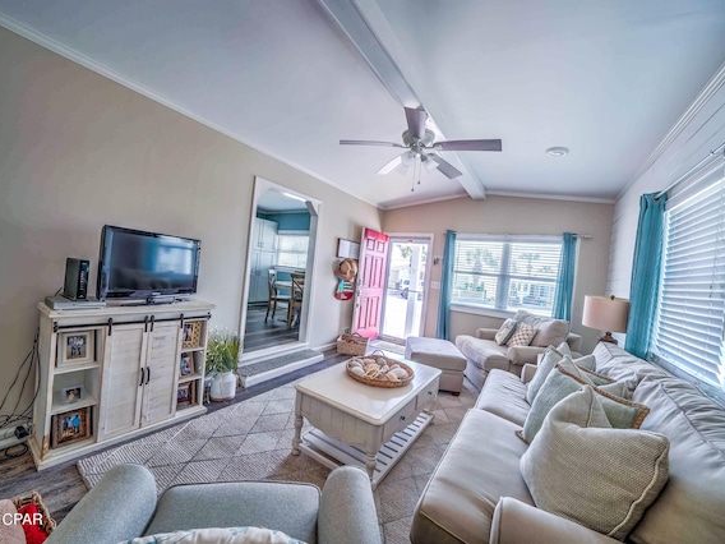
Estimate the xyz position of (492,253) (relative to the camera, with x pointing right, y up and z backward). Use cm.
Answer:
(202, 29, -464)

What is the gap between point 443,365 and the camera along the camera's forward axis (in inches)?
126

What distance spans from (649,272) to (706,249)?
21.0 inches

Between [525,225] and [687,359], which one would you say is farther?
[525,225]

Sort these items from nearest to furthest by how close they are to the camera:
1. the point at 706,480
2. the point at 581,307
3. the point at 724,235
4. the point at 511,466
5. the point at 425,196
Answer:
the point at 706,480, the point at 511,466, the point at 724,235, the point at 581,307, the point at 425,196

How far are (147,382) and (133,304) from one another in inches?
22.3

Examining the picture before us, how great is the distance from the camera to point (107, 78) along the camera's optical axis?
2.07 meters

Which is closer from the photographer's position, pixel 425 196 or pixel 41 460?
pixel 41 460

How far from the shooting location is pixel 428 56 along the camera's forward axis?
187 centimetres

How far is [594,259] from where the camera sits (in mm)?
3973

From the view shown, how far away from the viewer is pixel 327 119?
8.95 feet

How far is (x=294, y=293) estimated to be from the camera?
205 inches

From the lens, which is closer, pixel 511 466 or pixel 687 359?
pixel 511 466

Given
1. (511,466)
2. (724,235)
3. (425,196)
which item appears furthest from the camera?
(425,196)

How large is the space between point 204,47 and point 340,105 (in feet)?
3.40

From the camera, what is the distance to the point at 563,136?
253 centimetres

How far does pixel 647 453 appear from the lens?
0.93m

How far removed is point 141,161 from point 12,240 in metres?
0.94

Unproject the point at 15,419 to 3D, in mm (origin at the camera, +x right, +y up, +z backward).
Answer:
(-2211, -941, -1863)

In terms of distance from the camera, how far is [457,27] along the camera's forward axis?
1.62 m

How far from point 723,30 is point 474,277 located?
3.59 m

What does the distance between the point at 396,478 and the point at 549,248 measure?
12.4ft

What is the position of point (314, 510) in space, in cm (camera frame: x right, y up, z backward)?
(-16, -81, -101)
